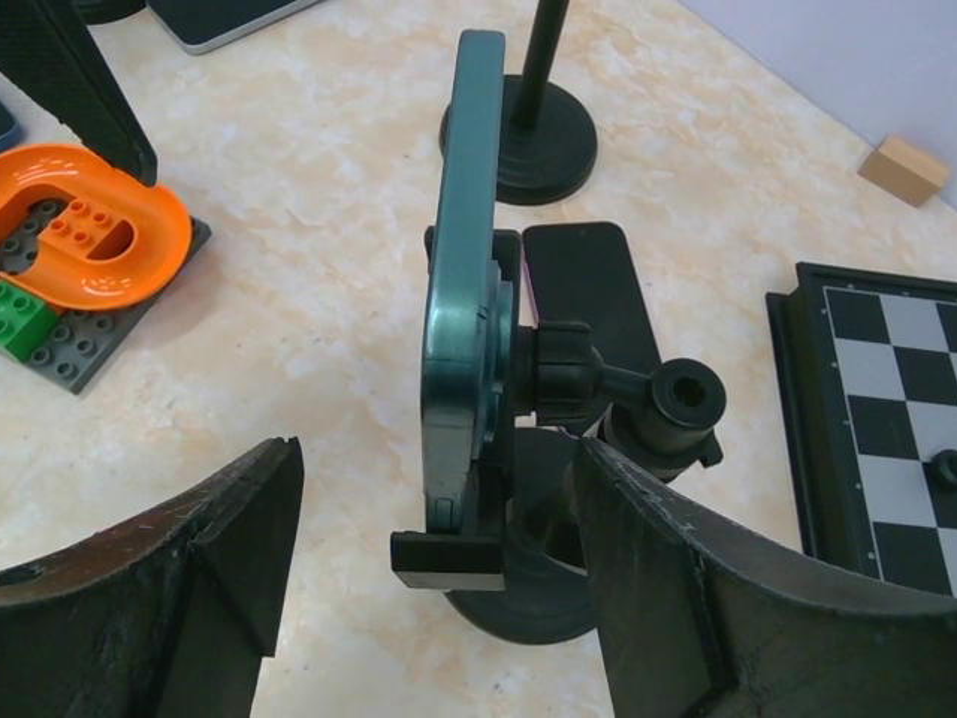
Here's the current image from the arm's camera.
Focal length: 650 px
Is the gripper pointing at the black phone stand at x=565, y=374 tightly enough, meaning within 48 millimeters? (Y/N)
Y

